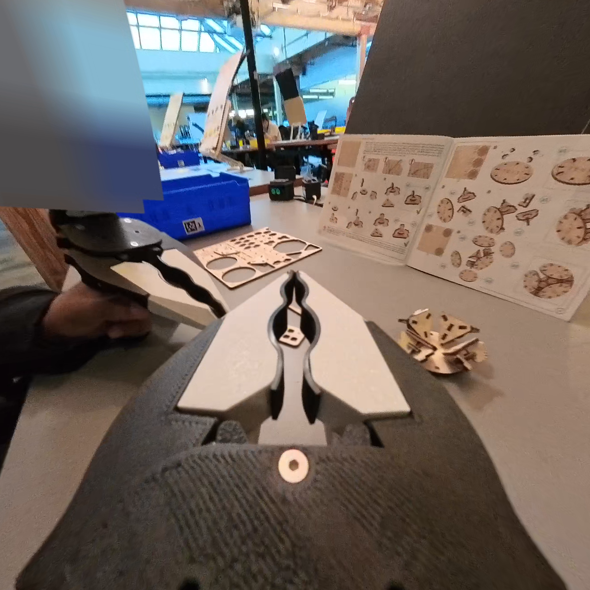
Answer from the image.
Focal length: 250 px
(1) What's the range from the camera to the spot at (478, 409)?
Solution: The spot at (478, 409) lies at roughly 0.184 m from the camera.
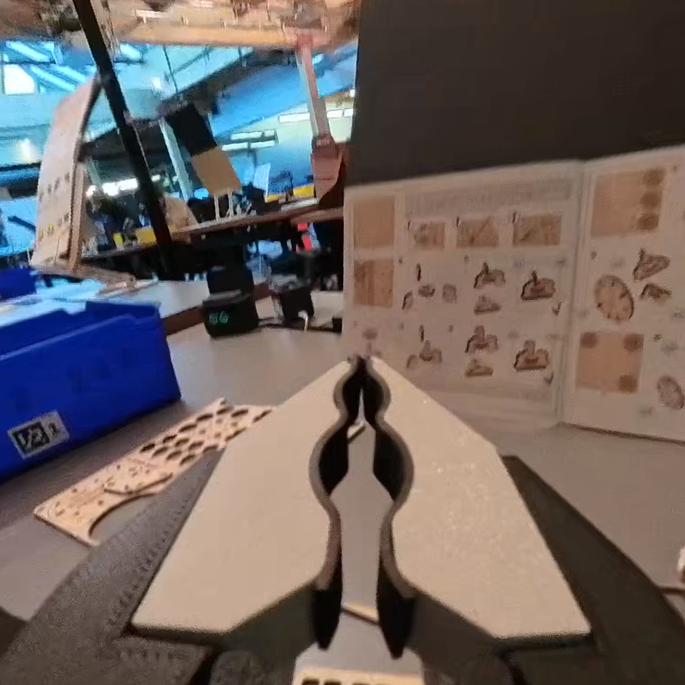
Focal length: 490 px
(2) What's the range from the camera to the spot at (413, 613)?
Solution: The spot at (413, 613) lies at roughly 0.066 m from the camera.
